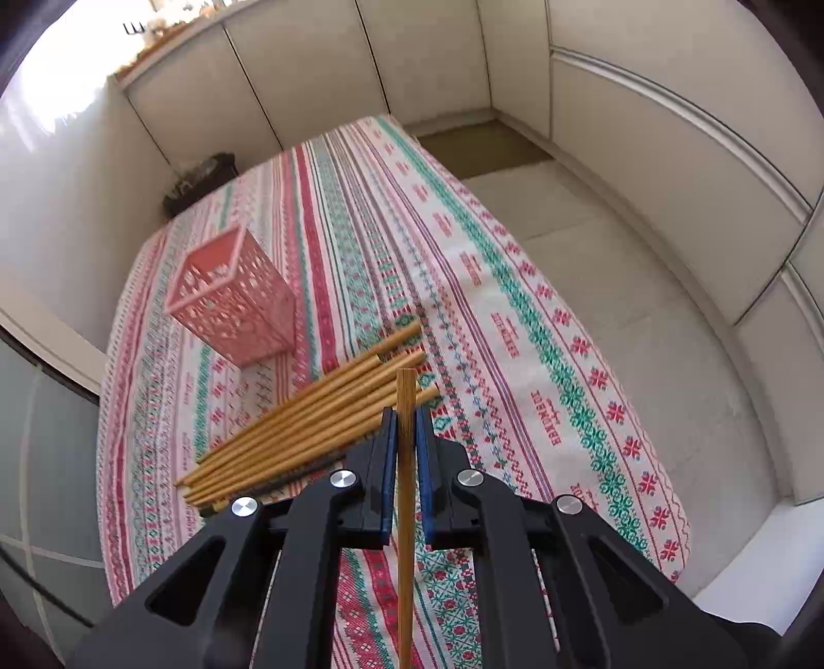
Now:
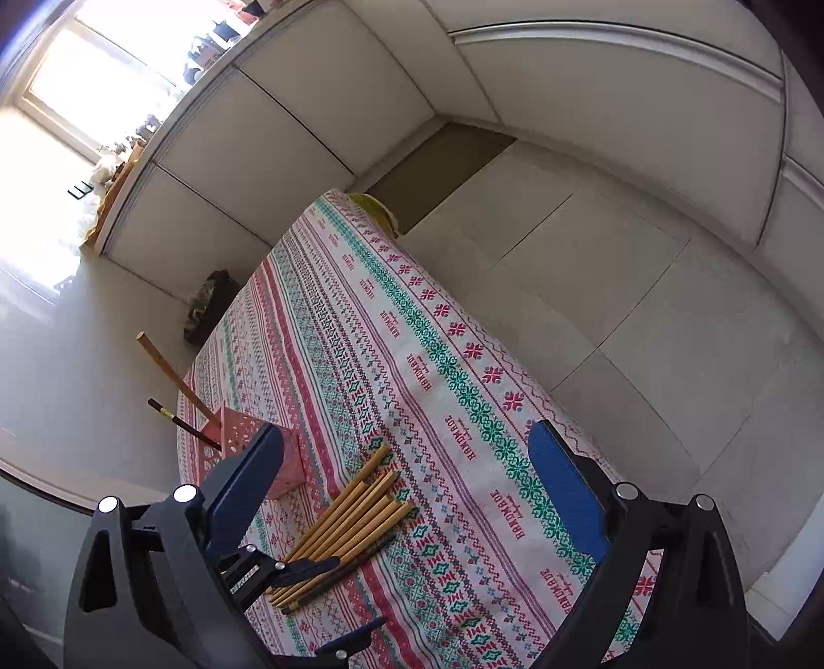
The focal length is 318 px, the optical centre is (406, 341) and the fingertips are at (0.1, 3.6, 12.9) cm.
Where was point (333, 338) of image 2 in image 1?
[369, 221]
